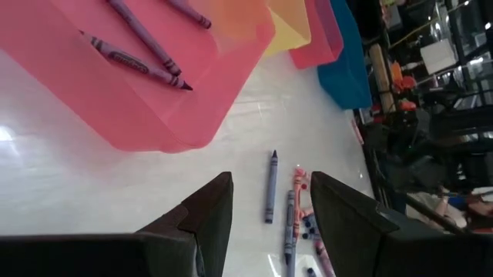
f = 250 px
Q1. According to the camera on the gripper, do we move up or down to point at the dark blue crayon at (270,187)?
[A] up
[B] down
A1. [B] down

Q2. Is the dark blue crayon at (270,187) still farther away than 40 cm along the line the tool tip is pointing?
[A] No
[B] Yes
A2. [A] No

